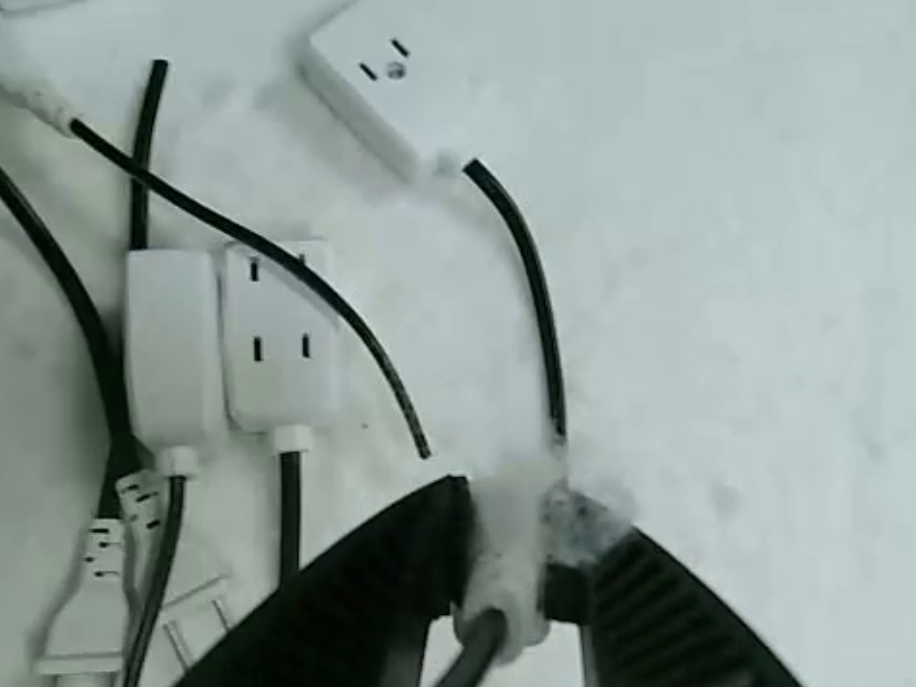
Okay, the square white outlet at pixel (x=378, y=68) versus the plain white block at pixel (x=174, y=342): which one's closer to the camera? The plain white block is closer.
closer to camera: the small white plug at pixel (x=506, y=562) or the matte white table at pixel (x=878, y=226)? The small white plug is closest.
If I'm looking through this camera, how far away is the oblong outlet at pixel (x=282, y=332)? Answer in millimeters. Somewhere near 227 mm.
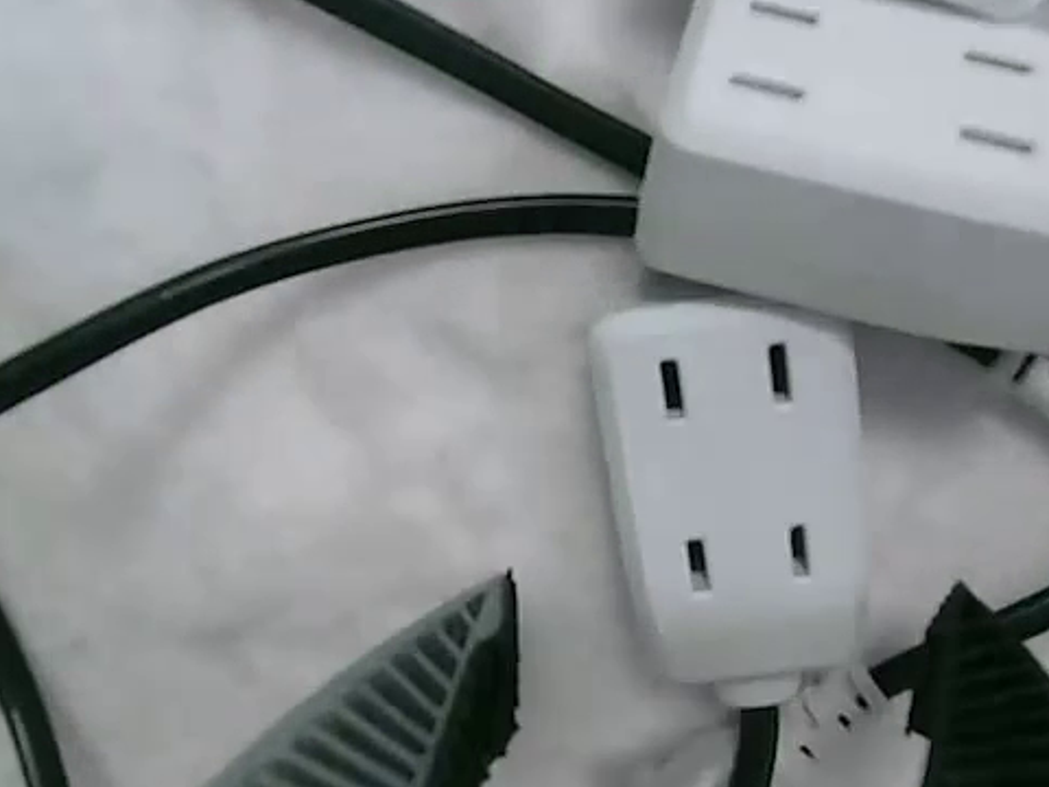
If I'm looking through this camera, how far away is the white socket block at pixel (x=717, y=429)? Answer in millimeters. Somewhere near 107 mm.
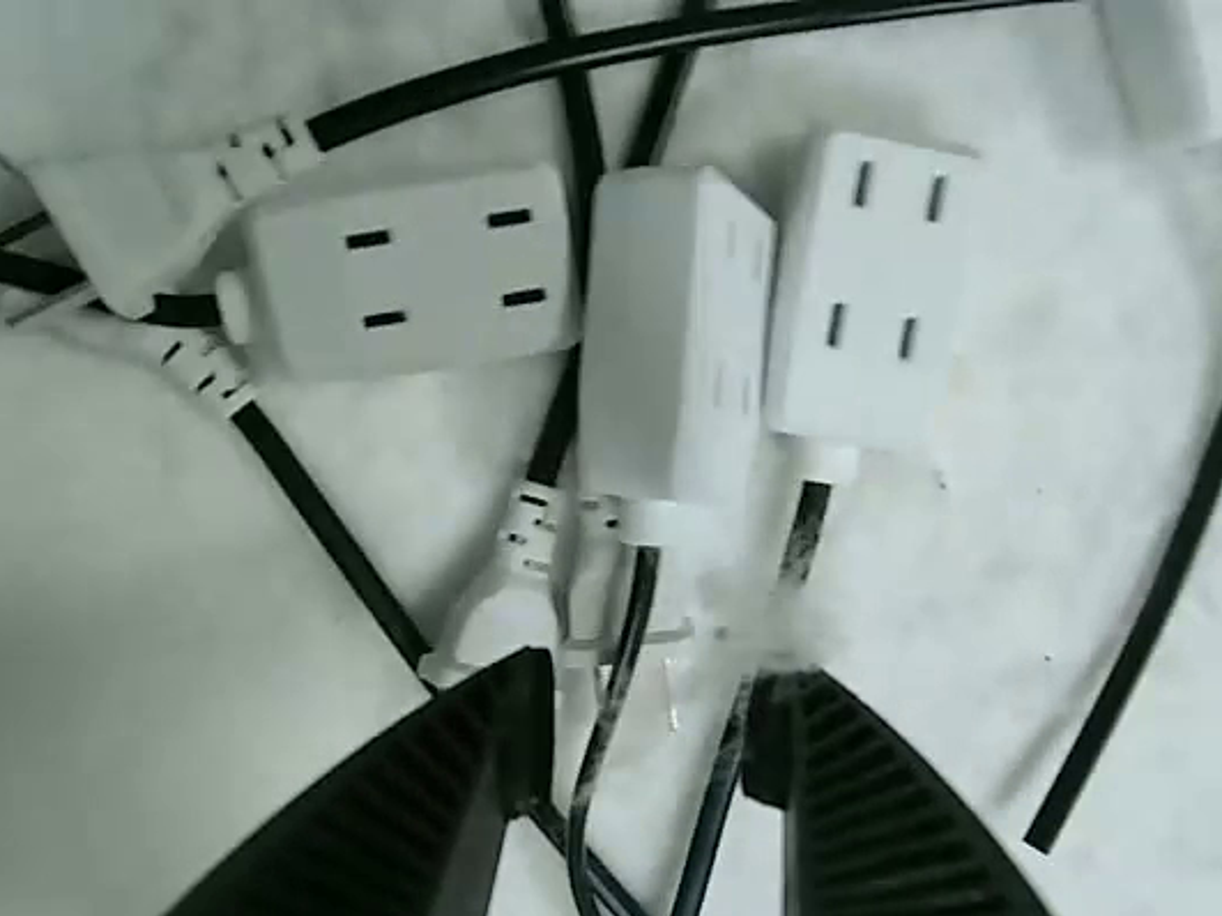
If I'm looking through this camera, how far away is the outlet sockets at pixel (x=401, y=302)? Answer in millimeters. Somewhere near 161 mm.
